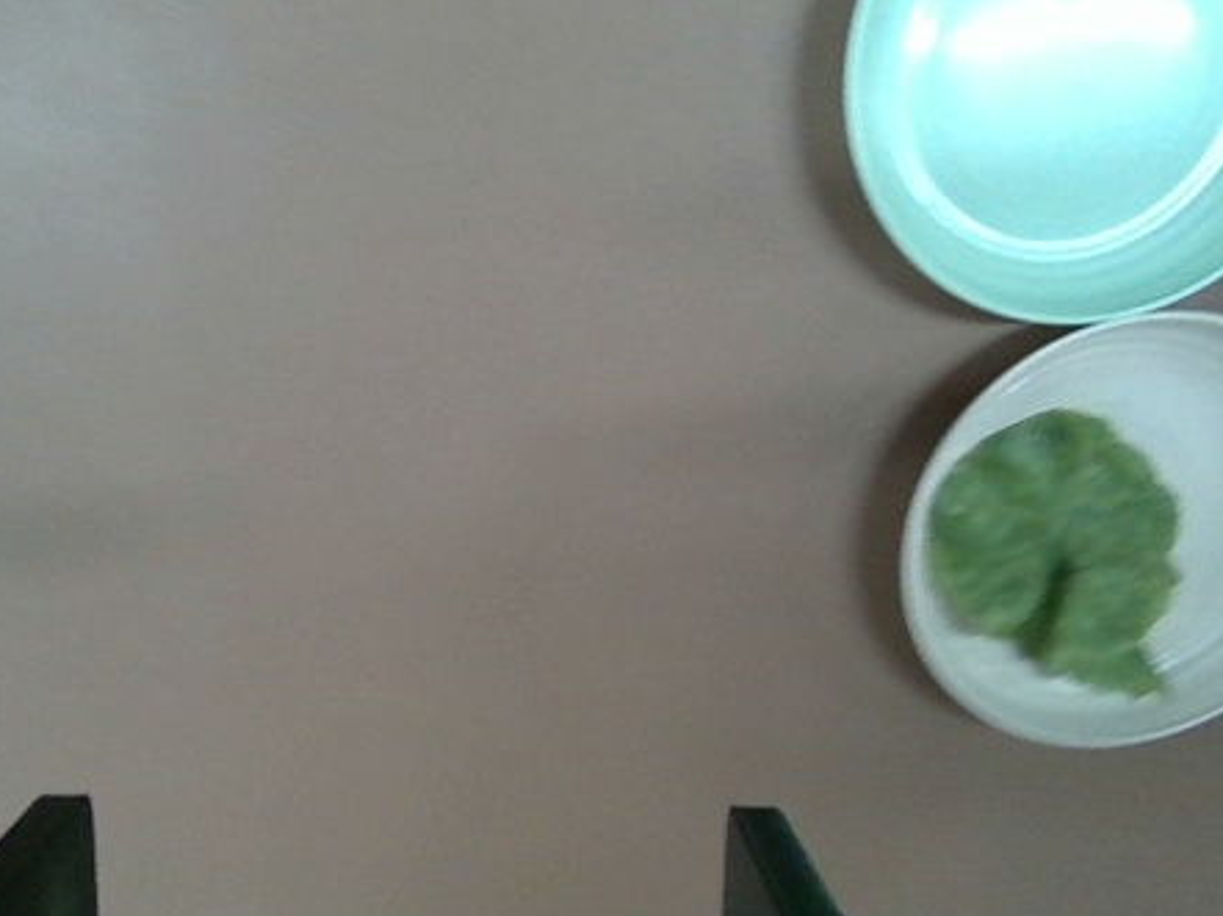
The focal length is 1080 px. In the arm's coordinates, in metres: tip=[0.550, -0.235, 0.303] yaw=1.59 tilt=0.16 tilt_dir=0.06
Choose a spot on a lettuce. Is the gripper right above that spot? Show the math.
Lettuce: pixel (1061, 546)
Going straight down, the gripper lands at: (449, 417)
Error right in the image ≈ 0.267 m
Error up in the image ≈ -0.059 m
Image right, in the arm's axes = (cos(yaw), sin(yaw)) = (cos(1.59), sin(1.59)) = (-0.019, 1.000)
Image up, in the arm's axes = (-sin(yaw), cos(yaw)) = (-1.000, -0.019)
Move = error right · image right + error up · image up = 0.267 · (-0.019, 1.000) + (-0.059) · (-1.000, -0.019) = (0.054, 0.268) m
New position = tip + move = (0.550, -0.235) + (0.054, 0.268) = (0.604, 0.033) m
Length of the move = √(0.054² + 0.268²) = 0.273 m
Lined up (within 0.02 m)? 0.273 ≥ 0.02, so no
